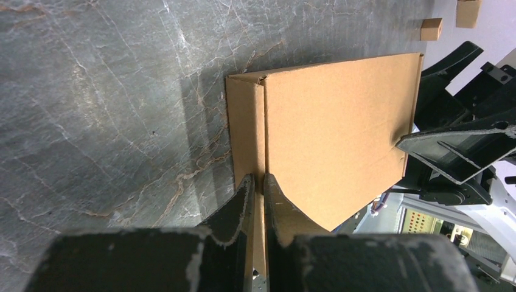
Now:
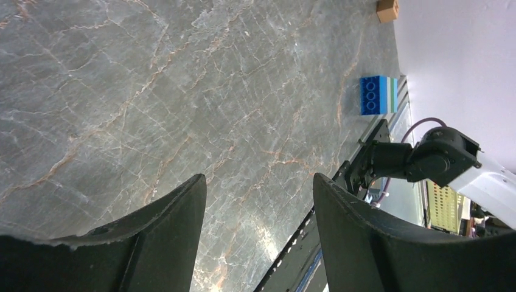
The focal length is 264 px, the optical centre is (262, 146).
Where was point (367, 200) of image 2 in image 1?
[370, 204]
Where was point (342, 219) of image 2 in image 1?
on the gripper
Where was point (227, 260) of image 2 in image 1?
hidden
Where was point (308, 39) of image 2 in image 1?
[379, 14]
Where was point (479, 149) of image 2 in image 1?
[493, 176]
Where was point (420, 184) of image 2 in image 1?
[402, 212]
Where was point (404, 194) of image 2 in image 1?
[391, 216]
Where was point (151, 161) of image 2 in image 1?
[247, 44]
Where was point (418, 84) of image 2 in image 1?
hidden
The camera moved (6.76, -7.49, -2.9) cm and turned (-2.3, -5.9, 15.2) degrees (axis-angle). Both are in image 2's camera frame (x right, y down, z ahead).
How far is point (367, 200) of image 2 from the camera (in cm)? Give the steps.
In image 1: (370, 204)
Lens distortion: small
With the camera's turn undone = (370, 204) rotated by (2.3, 5.9, -15.2) degrees = (413, 160)
Parallax in x = 413 - 367 = 46 px
Pixels from centre = 413 - 262 = 151 px
Depth = (focal length × move right - pixels from centre × move ahead) / parallax = (264 × 6.76 - 151 × (-2.9)) / 46 = (1784.64 - (-437.9)) / 46 = 2222.54 / 46 = 48.3 cm
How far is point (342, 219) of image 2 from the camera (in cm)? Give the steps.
In image 1: it moves with the camera, so can't triangulate
Depth by eye ≈ 9.5 cm
